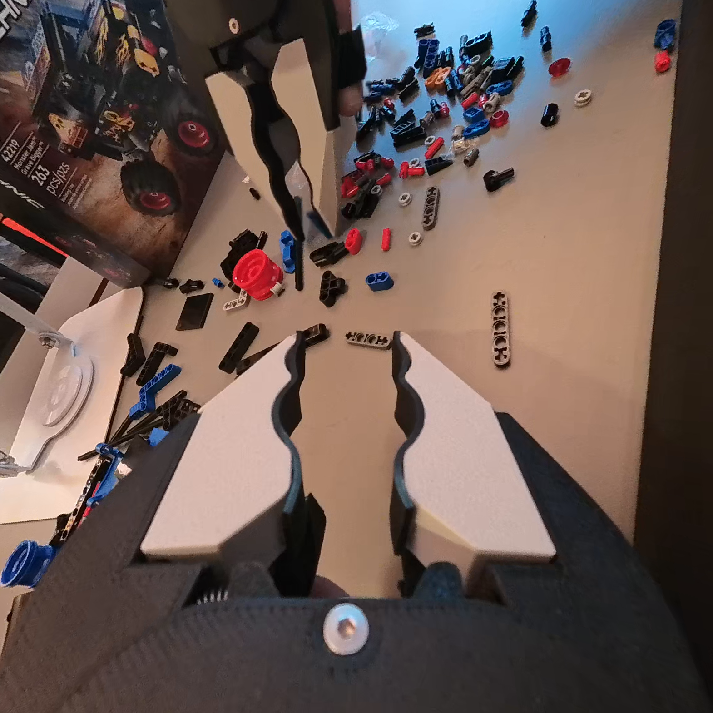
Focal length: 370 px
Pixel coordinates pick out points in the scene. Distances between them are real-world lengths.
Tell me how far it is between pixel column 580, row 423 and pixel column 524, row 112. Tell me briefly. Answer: About 189 millimeters, straight-line.
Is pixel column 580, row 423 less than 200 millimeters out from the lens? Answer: Yes.
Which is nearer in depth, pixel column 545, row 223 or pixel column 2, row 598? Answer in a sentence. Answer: Pretty sure it's pixel column 545, row 223.
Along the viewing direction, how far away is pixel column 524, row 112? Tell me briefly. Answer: 226 millimeters.
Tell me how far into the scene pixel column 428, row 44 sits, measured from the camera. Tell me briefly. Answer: Roughly 285 millimeters.
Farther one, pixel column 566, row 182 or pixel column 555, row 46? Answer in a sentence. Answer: That's pixel column 555, row 46.
